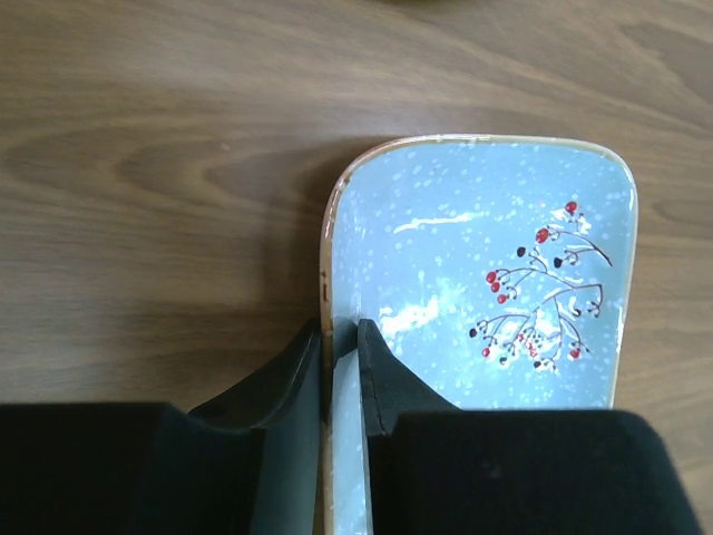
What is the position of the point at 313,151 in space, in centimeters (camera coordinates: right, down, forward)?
(-1.5, -3.9, 14.1)

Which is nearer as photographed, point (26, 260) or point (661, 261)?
point (26, 260)

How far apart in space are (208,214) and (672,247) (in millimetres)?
239

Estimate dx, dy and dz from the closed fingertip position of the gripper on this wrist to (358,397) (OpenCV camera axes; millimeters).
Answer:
(6, 4, -68)

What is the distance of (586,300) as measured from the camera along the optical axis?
19.1 centimetres

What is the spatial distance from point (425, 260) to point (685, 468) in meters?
0.282

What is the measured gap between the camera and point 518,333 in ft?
0.597

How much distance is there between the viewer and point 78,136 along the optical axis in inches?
4.47

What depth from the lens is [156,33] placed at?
0.379 feet

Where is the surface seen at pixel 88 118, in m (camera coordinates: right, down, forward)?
(-0.071, -0.041, 0.114)

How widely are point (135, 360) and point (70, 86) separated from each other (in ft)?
0.256

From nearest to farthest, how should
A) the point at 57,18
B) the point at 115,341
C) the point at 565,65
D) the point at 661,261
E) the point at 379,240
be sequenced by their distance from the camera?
the point at 57,18 < the point at 115,341 < the point at 379,240 < the point at 565,65 < the point at 661,261

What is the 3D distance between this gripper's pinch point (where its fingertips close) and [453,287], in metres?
0.048

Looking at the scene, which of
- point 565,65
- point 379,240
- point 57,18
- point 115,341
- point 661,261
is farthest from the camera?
point 661,261

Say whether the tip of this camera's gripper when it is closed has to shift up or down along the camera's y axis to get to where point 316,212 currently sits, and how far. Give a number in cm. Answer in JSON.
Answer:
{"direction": "up", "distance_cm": 3.9}

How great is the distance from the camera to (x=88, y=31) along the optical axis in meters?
0.109

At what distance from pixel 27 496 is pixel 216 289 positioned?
111 mm

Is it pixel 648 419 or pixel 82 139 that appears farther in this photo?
pixel 648 419

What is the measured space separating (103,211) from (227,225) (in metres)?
0.034

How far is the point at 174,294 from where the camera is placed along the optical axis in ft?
0.436

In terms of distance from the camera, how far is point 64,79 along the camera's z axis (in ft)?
0.360

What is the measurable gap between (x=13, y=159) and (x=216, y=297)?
63mm

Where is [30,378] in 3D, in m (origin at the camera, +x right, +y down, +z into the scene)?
(-0.093, 0.030, 0.122)

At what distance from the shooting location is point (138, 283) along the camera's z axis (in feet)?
0.420

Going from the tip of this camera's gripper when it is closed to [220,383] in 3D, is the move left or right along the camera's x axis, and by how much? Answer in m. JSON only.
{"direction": "left", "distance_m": 0.040}

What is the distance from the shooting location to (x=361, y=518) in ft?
0.094

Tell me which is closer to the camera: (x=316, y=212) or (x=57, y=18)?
(x=57, y=18)
